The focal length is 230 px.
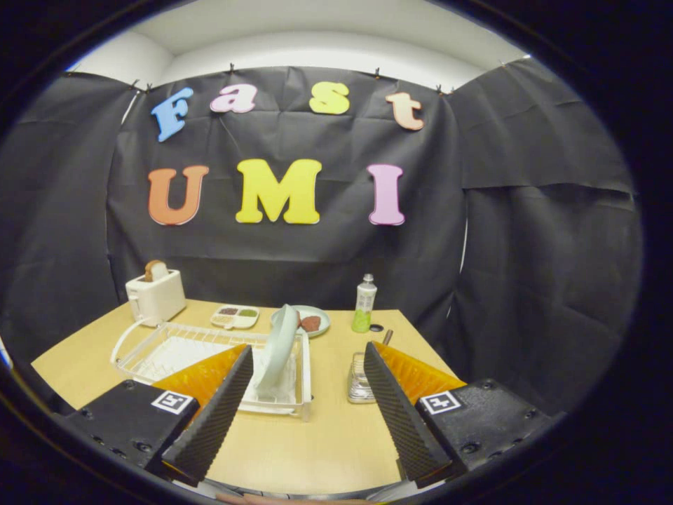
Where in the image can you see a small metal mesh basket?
(359, 382)

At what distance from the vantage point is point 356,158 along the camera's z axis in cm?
86.9

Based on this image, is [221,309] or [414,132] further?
[414,132]

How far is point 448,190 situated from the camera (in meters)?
0.928

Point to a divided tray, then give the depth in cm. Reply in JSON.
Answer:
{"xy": [235, 315], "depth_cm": 67.1}

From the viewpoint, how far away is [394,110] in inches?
33.27

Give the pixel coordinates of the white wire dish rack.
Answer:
(186, 349)

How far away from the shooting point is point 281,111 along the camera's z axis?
77.9 centimetres

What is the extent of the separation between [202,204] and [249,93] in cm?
64.6

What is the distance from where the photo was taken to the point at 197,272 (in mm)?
827

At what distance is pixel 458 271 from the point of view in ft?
3.200

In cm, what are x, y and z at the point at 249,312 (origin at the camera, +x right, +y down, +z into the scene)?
(-29.5, 23.6, 70.8)

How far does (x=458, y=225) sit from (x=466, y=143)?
486 mm

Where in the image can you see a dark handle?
(387, 337)

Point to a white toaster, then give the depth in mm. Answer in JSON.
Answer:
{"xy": [157, 294], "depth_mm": 510}

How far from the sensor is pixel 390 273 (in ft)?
3.126

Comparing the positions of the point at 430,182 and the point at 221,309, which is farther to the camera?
the point at 430,182

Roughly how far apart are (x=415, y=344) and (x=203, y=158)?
1103mm

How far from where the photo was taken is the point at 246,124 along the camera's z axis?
0.760m

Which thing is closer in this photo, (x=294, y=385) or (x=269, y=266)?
(x=294, y=385)

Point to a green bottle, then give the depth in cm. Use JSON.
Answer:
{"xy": [364, 303], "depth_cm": 65.1}

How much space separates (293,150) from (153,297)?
0.805 metres

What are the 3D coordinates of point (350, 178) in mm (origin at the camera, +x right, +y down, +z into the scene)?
(61, -346, 879)
